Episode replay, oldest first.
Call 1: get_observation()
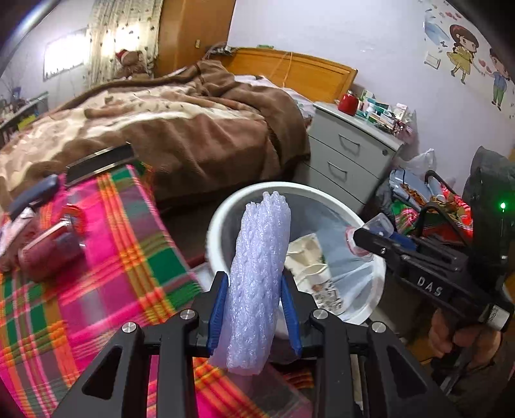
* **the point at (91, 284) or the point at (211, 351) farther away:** The point at (91, 284)
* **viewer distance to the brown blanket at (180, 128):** 0.542 m
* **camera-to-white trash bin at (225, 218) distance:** 0.246 m
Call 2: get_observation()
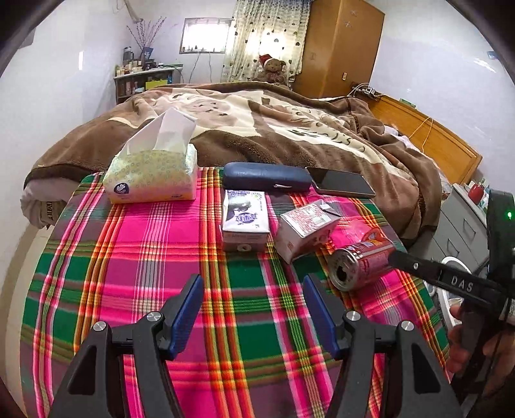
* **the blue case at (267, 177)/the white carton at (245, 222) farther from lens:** The blue case
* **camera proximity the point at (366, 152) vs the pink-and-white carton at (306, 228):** The pink-and-white carton at (306, 228)
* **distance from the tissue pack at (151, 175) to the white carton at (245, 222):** 0.141 m
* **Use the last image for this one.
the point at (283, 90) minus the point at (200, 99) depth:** 0.286 m
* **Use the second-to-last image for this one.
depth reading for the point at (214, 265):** 0.195 m
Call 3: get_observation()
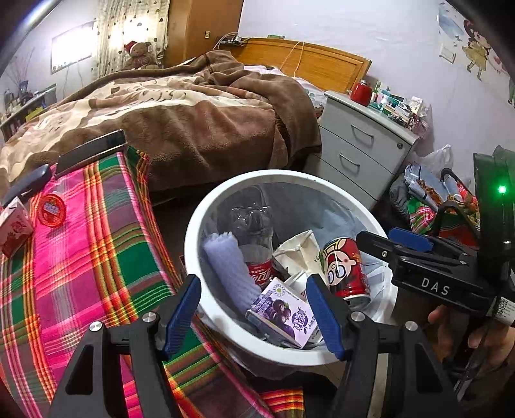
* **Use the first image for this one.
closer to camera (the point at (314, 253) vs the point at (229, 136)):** The point at (314, 253)
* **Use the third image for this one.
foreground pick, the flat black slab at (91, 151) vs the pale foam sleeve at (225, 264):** The pale foam sleeve
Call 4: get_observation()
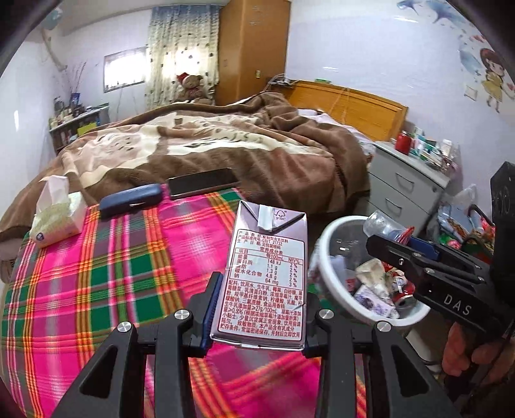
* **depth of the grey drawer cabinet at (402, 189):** 0.688 m
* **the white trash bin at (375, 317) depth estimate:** 0.199 m
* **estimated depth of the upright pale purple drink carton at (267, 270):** 0.084 m
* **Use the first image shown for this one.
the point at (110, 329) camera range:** 0.130 m
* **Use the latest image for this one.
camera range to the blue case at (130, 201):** 0.326 m
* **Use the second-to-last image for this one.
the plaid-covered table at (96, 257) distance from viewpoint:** 0.150 m
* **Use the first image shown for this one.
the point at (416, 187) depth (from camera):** 0.528 m
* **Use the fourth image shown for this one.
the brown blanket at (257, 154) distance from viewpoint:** 0.684 m
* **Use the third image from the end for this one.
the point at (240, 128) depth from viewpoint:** 0.579 m
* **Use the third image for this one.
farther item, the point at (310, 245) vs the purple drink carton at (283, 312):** The point at (310, 245)
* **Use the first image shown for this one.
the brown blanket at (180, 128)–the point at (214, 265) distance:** 0.528 m
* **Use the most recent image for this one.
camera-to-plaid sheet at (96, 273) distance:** 0.223 m
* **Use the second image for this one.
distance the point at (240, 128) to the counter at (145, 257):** 0.524 m
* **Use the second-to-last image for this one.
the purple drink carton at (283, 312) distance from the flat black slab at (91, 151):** 0.395 m
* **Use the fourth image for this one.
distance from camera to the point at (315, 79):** 1.346 m
